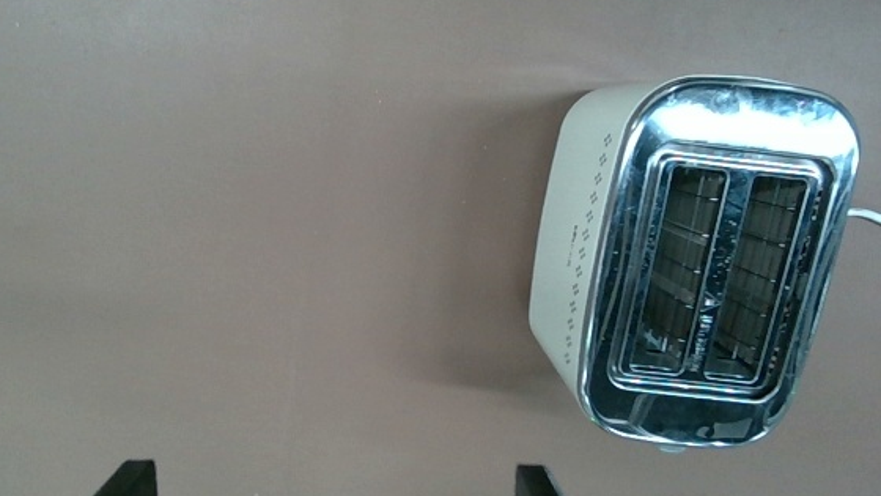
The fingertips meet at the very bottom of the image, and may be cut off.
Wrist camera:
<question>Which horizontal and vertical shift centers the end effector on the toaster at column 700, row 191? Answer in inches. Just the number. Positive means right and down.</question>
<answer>[+9.1, -2.9]</answer>
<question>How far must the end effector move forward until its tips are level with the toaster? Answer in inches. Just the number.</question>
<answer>10.1</answer>
